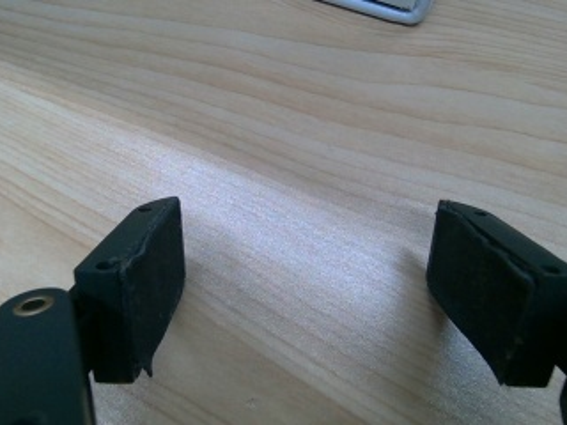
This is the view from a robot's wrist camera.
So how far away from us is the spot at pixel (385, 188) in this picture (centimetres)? approximately 12.0 cm
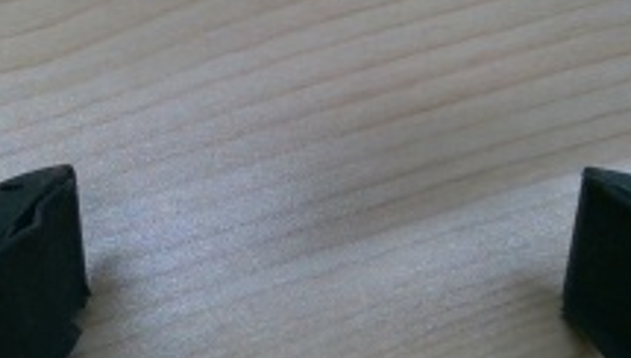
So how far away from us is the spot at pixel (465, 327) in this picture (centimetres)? approximately 10.4 cm
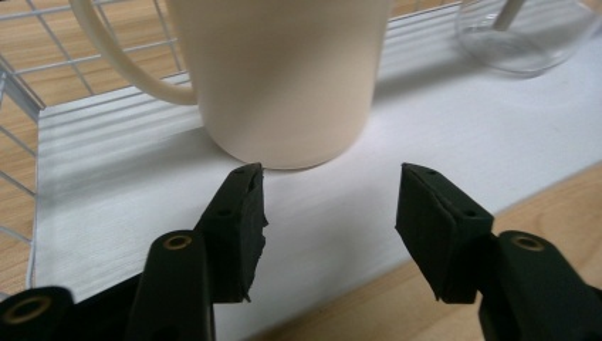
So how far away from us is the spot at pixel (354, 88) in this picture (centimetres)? approximately 12.1 cm
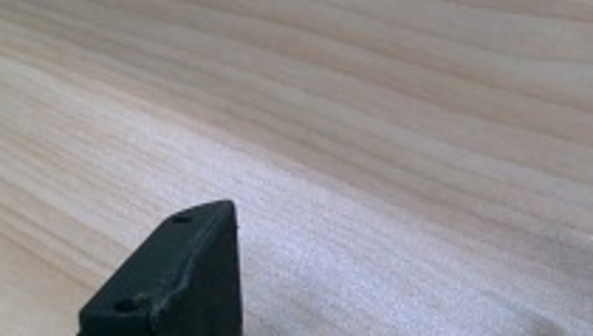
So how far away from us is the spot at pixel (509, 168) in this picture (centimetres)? approximately 13.0 cm
